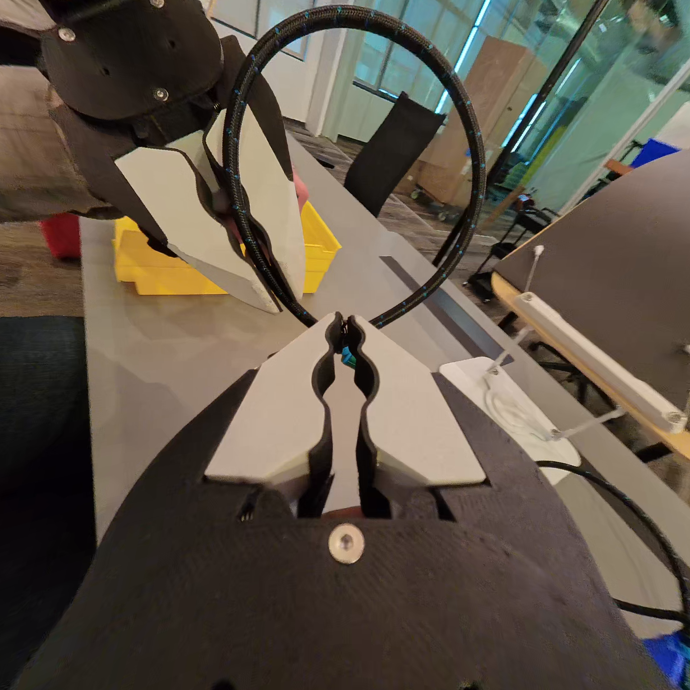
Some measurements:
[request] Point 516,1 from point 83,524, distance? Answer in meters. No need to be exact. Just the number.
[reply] 7.18
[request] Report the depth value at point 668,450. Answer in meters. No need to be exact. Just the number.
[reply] 1.48
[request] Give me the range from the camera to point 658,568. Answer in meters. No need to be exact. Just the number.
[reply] 0.38
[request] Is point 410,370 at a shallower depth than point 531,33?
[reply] yes
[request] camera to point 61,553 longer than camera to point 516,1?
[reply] no
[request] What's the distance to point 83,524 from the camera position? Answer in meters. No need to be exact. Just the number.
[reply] 0.26
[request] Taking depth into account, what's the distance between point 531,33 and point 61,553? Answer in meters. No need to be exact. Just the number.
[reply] 6.96
